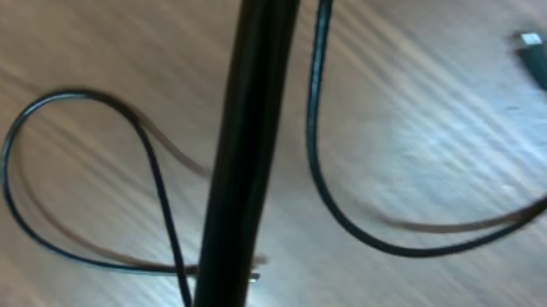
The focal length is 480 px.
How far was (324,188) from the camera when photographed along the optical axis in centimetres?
28.1

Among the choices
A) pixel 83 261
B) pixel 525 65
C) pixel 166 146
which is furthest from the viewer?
pixel 83 261

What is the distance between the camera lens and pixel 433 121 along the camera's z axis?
10.51 inches

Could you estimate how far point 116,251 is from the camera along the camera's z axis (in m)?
0.311

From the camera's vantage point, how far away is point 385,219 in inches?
11.00

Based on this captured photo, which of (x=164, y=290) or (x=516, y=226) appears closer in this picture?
(x=516, y=226)

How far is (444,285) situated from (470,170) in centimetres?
6.7

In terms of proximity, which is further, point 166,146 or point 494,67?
point 166,146

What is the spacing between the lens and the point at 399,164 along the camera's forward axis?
273 mm

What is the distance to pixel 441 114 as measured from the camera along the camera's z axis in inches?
10.46

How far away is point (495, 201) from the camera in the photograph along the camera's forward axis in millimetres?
269

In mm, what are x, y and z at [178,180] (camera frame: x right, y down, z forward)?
(-60, 17, 295)

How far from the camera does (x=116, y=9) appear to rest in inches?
11.13

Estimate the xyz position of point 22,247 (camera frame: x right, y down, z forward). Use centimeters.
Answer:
(-18.1, 6.8, 32.2)

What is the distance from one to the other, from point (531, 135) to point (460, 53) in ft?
0.178

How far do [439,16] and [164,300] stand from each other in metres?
0.233

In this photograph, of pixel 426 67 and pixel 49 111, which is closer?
pixel 426 67

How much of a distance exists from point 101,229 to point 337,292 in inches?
6.23

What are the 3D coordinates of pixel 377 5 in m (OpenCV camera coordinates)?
(0.052, -0.076, 0.262)

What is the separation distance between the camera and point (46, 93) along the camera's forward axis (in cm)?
29.8

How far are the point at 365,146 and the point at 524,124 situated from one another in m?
0.077

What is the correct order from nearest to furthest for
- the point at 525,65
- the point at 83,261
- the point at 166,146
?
the point at 525,65 < the point at 166,146 < the point at 83,261

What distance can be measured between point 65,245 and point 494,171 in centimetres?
26.9
